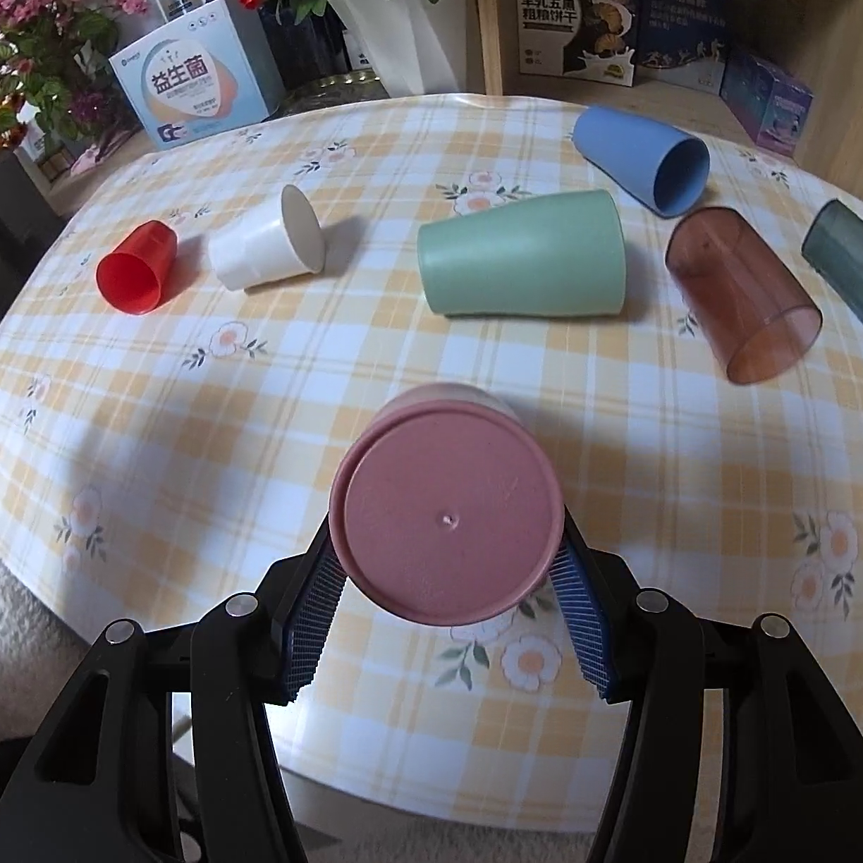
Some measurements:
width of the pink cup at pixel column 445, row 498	5.0 cm
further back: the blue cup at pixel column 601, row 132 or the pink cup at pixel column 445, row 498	the blue cup
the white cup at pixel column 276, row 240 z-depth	24.1 cm
